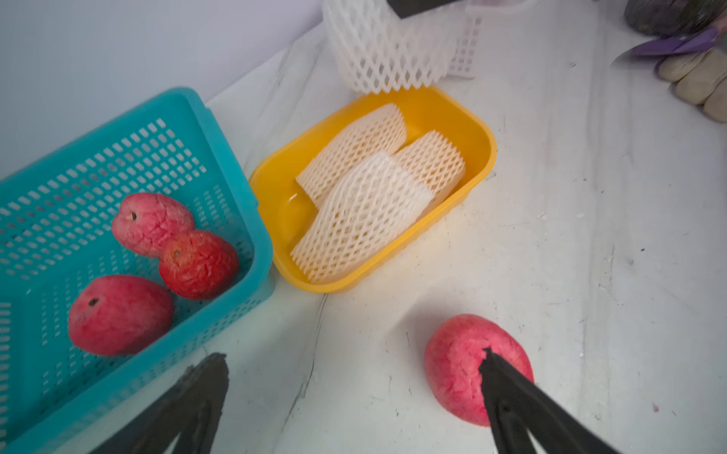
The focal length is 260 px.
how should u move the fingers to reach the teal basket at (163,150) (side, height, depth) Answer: Move 23.9cm to the left, 2.2cm up and 25.6cm forward.
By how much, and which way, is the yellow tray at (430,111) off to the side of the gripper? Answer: Estimate: 8.8cm to the right.
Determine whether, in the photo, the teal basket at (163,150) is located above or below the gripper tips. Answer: The teal basket at (163,150) appears above the gripper tips in the photo.
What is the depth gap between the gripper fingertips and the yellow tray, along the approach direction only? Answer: Looks like 27.0cm.
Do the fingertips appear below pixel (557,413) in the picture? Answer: No.
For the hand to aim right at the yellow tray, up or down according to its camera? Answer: Up.
